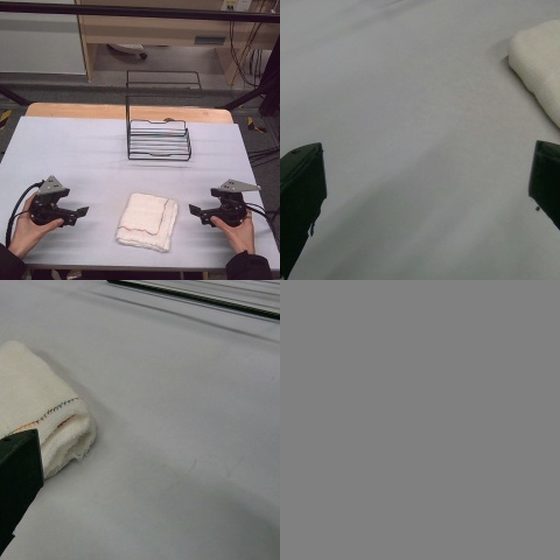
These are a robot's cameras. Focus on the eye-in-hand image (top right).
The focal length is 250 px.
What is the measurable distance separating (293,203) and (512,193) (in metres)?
0.125

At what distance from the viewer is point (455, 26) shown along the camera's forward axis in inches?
9.22

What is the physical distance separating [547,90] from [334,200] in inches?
6.45

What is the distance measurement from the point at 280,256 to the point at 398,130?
0.109 meters

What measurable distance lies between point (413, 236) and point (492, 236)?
4.3 centimetres

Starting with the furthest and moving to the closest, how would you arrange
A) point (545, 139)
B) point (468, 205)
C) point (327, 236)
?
point (545, 139), point (468, 205), point (327, 236)

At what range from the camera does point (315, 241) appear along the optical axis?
0.393 ft

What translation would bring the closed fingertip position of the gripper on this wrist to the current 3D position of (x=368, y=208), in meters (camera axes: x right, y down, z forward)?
(-0.029, 0.029, 0.019)

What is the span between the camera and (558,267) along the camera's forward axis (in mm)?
136

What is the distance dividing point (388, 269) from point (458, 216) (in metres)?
0.046

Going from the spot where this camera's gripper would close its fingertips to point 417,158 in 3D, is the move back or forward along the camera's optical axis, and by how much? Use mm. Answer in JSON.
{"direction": "forward", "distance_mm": 41}

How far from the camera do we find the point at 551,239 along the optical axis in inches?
5.63

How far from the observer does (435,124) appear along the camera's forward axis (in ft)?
0.561

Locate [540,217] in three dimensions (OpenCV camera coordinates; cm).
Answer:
(6.8, 4.4, 14.9)

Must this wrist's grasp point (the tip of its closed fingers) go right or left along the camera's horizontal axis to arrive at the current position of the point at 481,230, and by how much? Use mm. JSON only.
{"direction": "right", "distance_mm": 31}

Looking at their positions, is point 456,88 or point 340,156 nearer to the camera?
point 340,156

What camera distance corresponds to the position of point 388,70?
19.0 cm

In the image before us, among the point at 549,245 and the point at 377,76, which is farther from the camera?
the point at 377,76

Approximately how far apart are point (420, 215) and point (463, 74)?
118mm

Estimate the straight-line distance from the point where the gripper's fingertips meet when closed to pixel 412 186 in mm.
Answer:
36

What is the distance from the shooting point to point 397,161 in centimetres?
15.1

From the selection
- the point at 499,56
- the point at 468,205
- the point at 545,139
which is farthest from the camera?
the point at 499,56

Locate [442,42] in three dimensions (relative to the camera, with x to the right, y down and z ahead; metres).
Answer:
(0.019, -0.083, 0.218)

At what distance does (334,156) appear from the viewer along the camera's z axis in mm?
145

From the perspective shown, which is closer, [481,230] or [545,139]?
[481,230]

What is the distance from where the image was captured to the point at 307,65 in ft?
0.585

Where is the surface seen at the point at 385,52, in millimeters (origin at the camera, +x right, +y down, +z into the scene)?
(-28, -69, 199)
